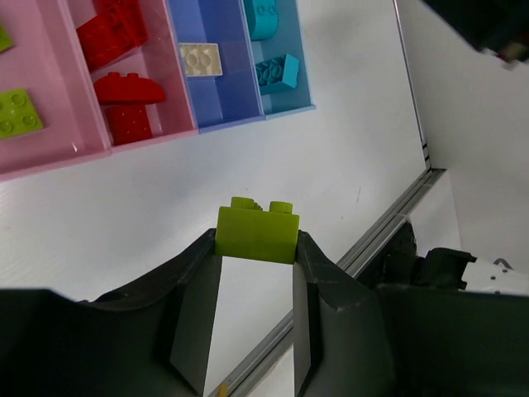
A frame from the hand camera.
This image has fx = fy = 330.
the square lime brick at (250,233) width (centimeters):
2.0
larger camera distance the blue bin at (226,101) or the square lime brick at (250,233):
blue bin
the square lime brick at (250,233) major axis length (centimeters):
3.1
